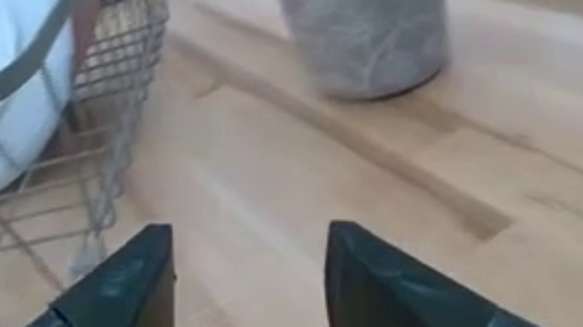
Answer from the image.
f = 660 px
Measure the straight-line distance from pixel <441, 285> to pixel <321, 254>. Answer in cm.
Roughly 24.0 cm
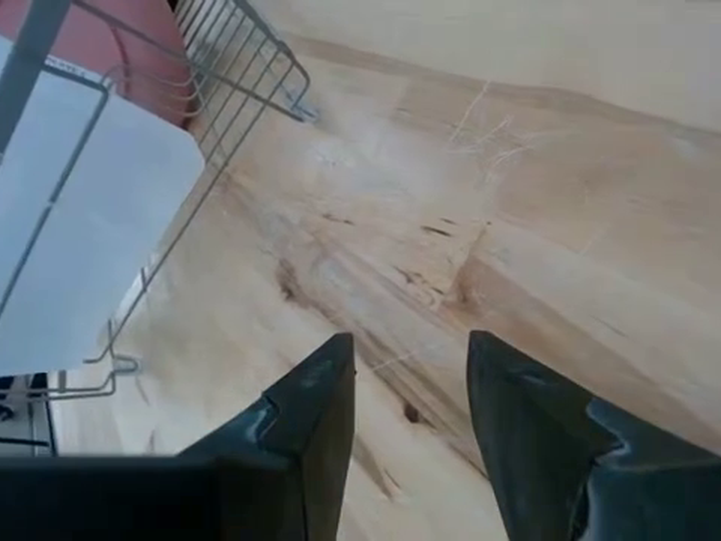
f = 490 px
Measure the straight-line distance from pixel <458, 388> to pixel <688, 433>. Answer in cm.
Roughly 7.3 cm
